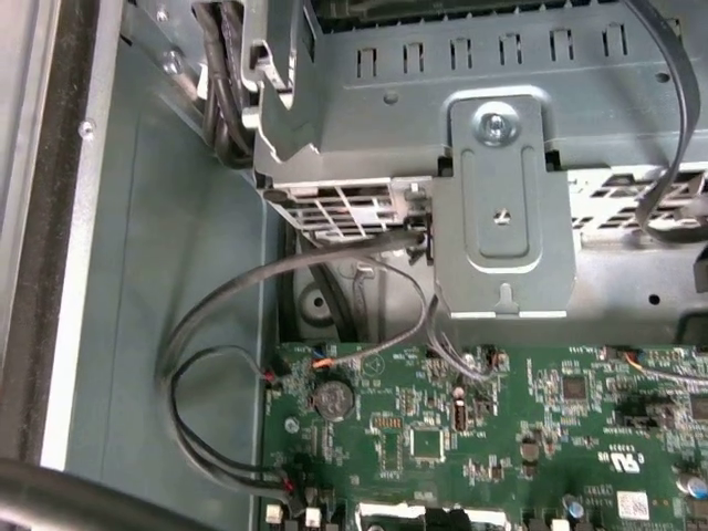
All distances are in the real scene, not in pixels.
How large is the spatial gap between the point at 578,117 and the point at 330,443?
0.192 metres

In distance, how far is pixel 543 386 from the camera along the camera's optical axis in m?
0.226

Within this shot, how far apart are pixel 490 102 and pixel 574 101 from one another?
0.030 meters

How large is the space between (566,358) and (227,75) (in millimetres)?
206

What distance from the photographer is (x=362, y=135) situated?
0.551 feet

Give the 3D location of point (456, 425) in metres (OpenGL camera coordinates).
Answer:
(0.053, -0.080, -0.225)

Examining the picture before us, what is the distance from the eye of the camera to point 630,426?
217 mm

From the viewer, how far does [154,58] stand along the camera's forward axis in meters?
0.147

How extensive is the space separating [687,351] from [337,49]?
0.223 metres

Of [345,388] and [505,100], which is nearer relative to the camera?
[505,100]

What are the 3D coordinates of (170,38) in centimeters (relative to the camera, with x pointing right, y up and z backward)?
(-6.4, 8.2, -15.2)

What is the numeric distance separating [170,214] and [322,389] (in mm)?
121

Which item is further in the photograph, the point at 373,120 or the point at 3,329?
the point at 373,120

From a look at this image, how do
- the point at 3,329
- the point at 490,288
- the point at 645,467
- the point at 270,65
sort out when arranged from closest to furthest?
the point at 3,329, the point at 270,65, the point at 490,288, the point at 645,467

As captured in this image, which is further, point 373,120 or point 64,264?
point 373,120

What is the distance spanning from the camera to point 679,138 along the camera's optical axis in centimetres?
14.0

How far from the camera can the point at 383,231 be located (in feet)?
0.740

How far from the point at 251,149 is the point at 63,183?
0.080m

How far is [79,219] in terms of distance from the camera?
107 millimetres

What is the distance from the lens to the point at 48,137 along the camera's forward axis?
109mm

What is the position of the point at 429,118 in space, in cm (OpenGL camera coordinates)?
(2.8, 5.8, -16.5)

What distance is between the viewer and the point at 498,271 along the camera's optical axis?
0.153 metres

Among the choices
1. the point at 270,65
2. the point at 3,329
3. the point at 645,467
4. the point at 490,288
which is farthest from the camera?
the point at 645,467
